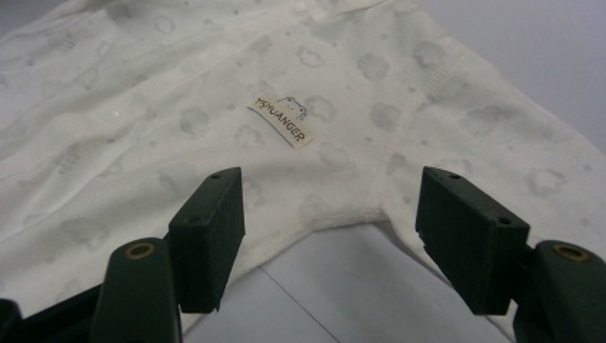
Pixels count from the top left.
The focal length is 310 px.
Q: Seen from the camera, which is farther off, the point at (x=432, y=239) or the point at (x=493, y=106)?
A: The point at (x=493, y=106)
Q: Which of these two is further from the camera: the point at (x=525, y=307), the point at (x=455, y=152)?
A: The point at (x=455, y=152)
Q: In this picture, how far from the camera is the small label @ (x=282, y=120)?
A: 15.8 centimeters
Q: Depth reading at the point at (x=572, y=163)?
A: 14.4 centimeters
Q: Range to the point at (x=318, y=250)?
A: 12.9 centimeters
